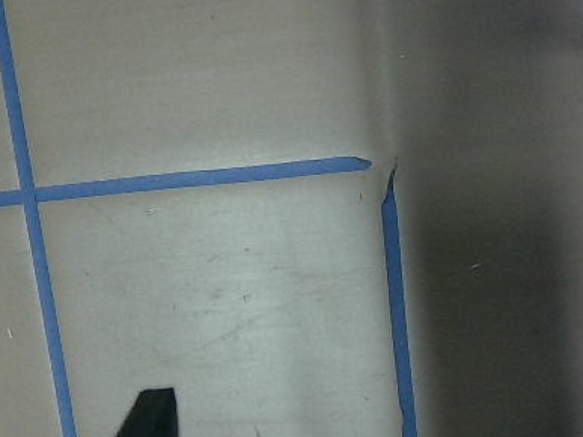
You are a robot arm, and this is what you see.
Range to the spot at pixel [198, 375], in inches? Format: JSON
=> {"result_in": 19.3}
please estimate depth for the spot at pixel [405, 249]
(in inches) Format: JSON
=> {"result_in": 17.8}
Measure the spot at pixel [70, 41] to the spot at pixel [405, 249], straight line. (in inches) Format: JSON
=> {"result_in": 10.1}
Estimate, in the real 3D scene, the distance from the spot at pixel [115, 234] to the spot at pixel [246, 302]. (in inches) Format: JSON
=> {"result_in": 3.9}
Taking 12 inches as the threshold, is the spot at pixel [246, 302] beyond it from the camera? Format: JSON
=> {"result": true}
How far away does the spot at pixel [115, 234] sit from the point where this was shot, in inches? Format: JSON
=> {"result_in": 18.8}
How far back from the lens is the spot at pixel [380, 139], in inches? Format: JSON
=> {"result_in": 17.3}
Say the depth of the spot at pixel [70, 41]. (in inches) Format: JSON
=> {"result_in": 17.9}
